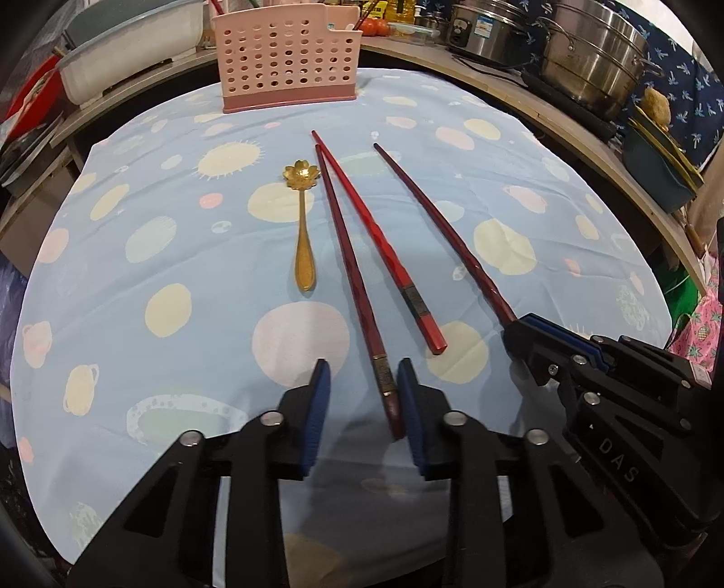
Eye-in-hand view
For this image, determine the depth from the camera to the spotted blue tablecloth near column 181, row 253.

Its depth is about 15.5 cm.

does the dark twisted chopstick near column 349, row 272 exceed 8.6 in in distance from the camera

no

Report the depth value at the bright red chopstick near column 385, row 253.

It's roughly 16.5 cm from the lens.

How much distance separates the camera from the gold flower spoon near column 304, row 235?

17.0 cm from the camera.

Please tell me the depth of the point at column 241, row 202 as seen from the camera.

18.4 cm or so.

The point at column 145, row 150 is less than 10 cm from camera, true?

no

